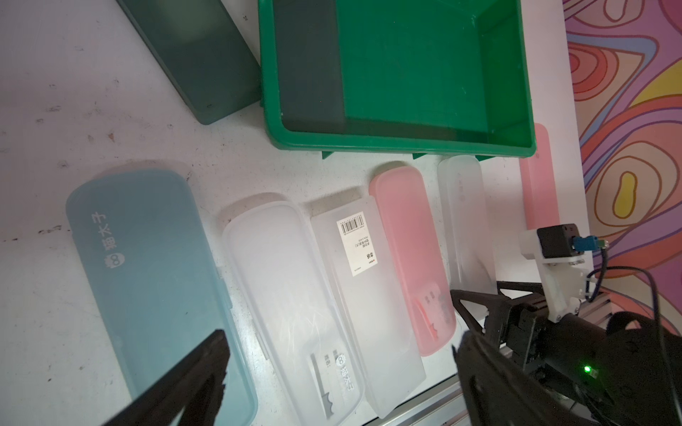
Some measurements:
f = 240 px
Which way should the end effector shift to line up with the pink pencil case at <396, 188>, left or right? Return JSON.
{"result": "right"}
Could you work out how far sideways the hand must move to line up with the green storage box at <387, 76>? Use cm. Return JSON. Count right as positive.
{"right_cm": 5.8}
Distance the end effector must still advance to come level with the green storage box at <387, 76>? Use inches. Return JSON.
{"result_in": 11.0}
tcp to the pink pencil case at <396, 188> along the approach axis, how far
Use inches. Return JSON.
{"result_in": 7.9}
